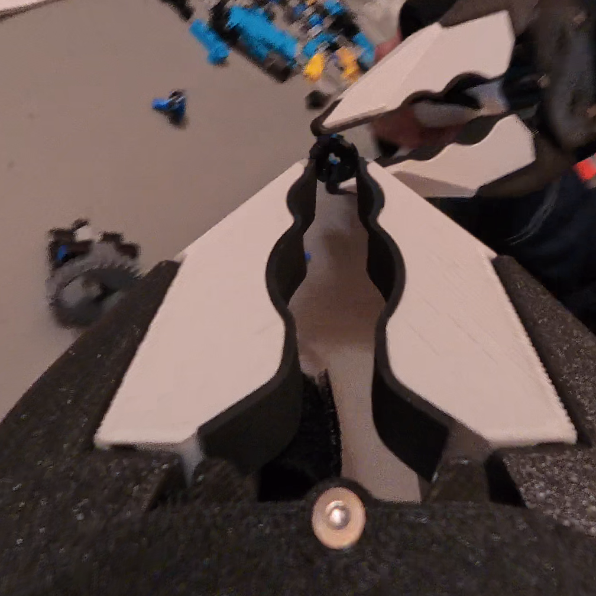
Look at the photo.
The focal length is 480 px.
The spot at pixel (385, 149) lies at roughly twenty-nine centimetres from the camera.
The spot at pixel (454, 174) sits eighteen centimetres from the camera.
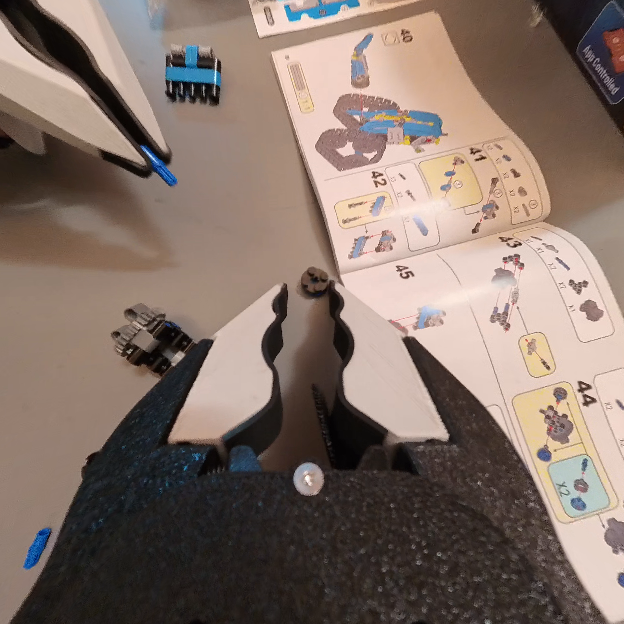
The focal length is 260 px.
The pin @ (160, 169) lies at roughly eleven centimetres from the camera.
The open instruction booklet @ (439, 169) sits sixteen centimetres from the camera.
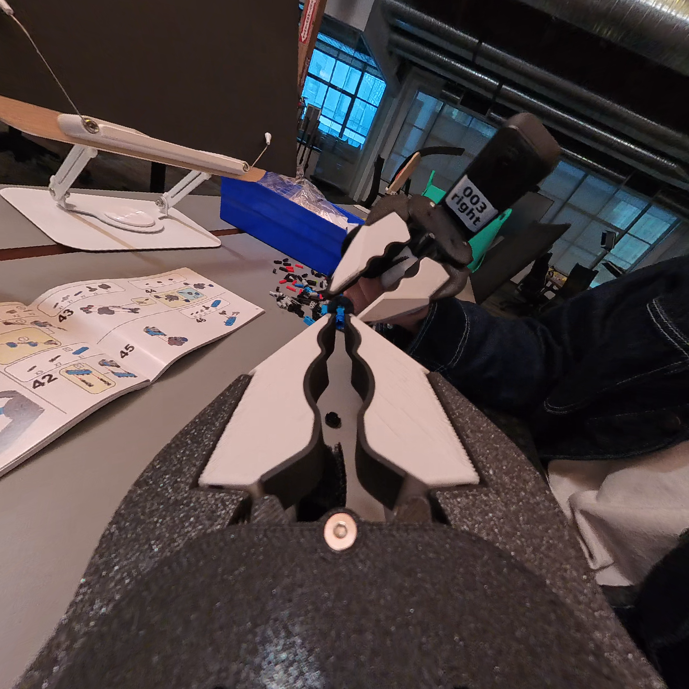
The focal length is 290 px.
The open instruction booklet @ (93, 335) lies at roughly twenty-four centimetres from the camera.
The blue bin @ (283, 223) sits fifty-seven centimetres from the camera.
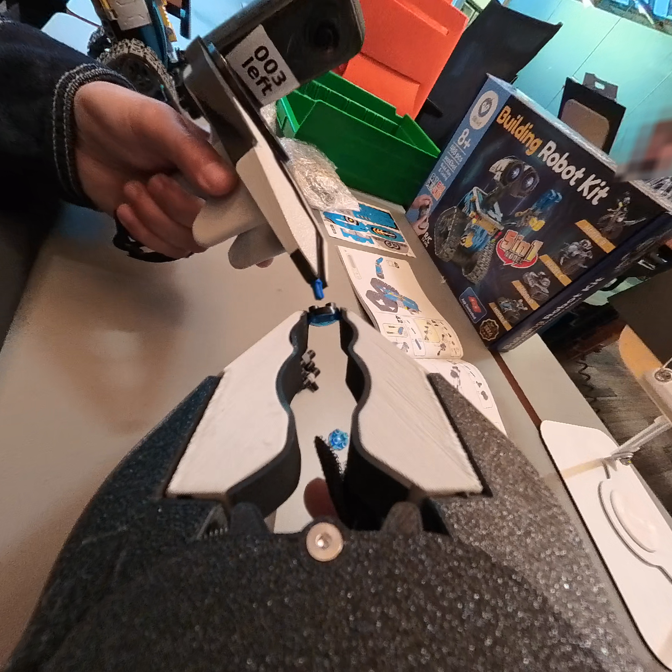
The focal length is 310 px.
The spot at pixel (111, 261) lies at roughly twenty-five centimetres from the camera.
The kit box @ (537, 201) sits thirty-nine centimetres from the camera.
